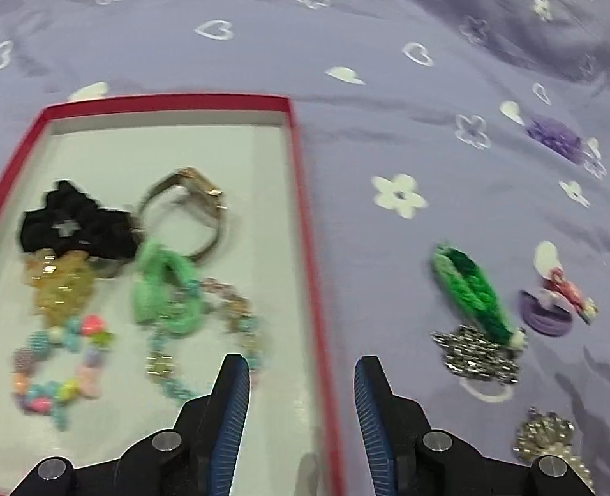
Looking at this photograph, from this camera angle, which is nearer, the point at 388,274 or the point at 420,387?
the point at 420,387

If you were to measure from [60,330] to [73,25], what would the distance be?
329mm

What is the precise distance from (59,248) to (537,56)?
0.664 m

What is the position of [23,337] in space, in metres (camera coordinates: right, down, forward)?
(-0.159, 0.049, 0.178)

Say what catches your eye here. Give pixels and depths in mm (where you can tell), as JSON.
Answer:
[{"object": "red-rimmed tray", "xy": [305, 256], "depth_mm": 215}, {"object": "green braided band", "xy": [471, 288]}, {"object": "purple pompom", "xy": [555, 138], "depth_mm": 392}, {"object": "purple ring", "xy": [545, 313]}, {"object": "black scrunchie", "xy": [74, 228], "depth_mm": 217}, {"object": "gold watch", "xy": [191, 204], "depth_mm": 254}]

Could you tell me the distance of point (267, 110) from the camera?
305 mm

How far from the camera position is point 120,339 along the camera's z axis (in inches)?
7.50

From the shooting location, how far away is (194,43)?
34.3 centimetres

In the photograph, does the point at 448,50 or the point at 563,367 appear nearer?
the point at 563,367

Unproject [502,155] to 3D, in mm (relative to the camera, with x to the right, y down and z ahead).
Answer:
(203, -97, 363)

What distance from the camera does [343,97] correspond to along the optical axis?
34.6 centimetres

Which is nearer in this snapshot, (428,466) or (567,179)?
(428,466)

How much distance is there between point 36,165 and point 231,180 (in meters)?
0.160

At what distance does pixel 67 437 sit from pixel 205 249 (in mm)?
130

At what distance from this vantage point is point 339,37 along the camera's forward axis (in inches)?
15.72

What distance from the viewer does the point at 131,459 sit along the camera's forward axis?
0.222 feet

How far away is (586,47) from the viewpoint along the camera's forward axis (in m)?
0.483

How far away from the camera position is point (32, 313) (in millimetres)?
188
